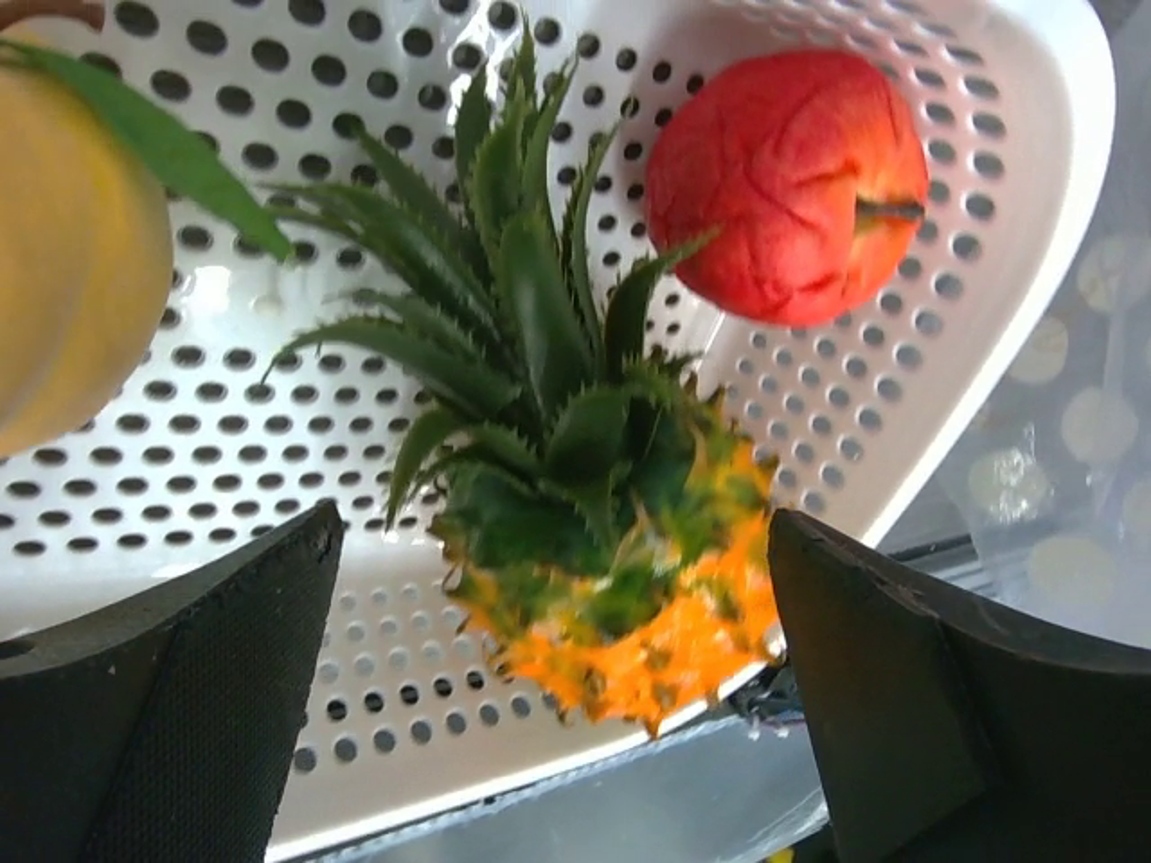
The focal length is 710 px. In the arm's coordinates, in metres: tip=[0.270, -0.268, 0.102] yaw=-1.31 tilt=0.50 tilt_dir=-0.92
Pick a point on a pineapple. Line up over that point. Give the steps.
Pineapple: pixel (601, 525)
Spot straight below the gripper: (541, 492)
Offset right in the image ≈ 0.008 m
Offset up in the image ≈ -0.001 m
Image right, in the arm's axes = (cos(yaw), sin(yaw)) = (cos(-1.31), sin(-1.31)) = (0.258, -0.966)
Image up, in the arm's axes = (-sin(yaw), cos(yaw)) = (0.966, 0.258)
Move = offset right × image right + offset up × image up = 0.008 × (0.258, -0.966) + (-0.001) × (0.966, 0.258) = (0.001, -0.008) m
Target = tip + move = (0.270, -0.268) + (0.001, -0.008) = (0.271, -0.276) m
Distance to move = √(0.001² + (-0.008)²) = 0.008 m
Lined up before the move (within 0.02 m)? 0.008 < 0.02, so yes
